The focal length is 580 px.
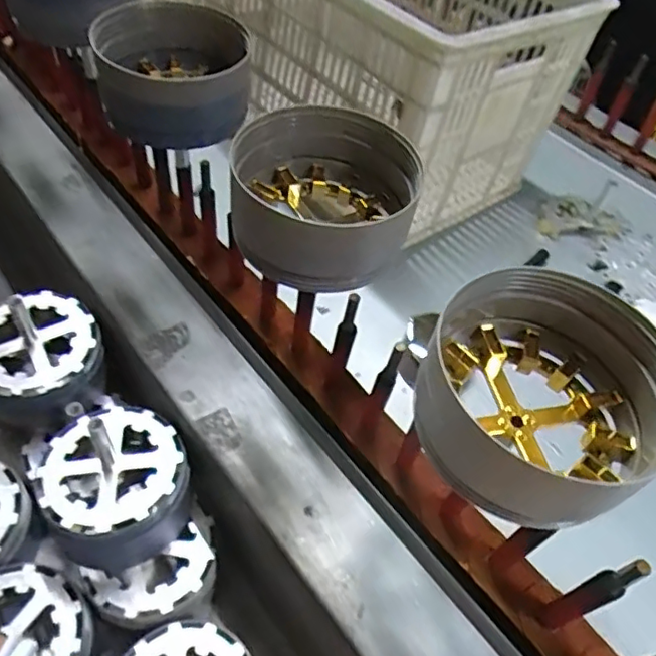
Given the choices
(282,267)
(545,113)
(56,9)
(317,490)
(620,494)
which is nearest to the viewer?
(620,494)

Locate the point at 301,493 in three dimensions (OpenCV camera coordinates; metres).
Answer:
(-0.023, 0.144, 0.513)

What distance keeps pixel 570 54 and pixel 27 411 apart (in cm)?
72.5

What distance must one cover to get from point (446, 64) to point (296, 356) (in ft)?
1.001

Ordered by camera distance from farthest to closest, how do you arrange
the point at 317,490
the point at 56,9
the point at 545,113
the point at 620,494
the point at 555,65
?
1. the point at 545,113
2. the point at 555,65
3. the point at 56,9
4. the point at 317,490
5. the point at 620,494

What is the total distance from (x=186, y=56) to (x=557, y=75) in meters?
0.430

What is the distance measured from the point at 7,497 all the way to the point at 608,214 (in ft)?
2.647

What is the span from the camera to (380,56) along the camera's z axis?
58.1cm

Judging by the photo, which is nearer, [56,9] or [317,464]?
[317,464]

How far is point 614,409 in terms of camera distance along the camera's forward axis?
0.369 m

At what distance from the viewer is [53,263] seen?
133.3 cm

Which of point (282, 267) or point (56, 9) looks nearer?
point (282, 267)

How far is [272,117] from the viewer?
430 mm

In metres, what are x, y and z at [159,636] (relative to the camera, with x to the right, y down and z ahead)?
(-0.152, 0.277, 0.532)

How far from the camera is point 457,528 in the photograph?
478mm

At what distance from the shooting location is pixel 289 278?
411mm

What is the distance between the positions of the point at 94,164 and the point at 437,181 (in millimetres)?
451

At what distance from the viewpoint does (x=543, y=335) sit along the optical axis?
392 millimetres

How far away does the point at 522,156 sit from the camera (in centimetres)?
78.1

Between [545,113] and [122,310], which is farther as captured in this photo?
[545,113]

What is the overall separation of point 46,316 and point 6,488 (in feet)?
0.607

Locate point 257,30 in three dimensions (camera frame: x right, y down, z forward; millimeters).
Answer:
(-85, -361, 692)

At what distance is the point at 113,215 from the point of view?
73.1 cm
